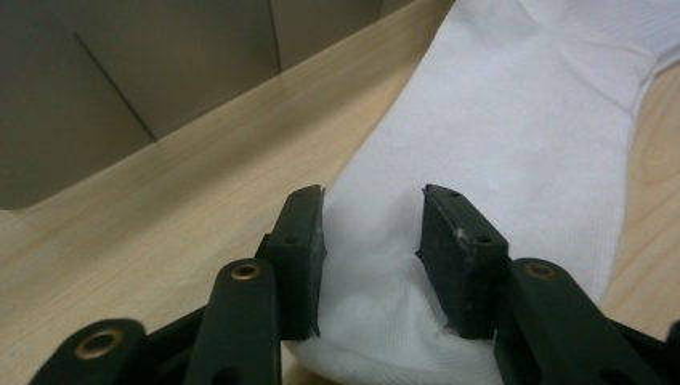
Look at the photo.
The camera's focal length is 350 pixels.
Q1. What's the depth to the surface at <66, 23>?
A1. 8.8 centimeters

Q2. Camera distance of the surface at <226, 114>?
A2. 14.3 centimeters

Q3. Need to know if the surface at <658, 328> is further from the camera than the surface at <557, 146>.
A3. nope

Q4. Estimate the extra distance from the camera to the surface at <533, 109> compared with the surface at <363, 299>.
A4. 5.4 centimeters

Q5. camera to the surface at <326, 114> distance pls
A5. 14.4 centimeters

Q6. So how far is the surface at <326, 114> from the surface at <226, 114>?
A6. 4.1 centimeters

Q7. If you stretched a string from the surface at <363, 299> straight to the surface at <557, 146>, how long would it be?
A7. 10.2 centimeters

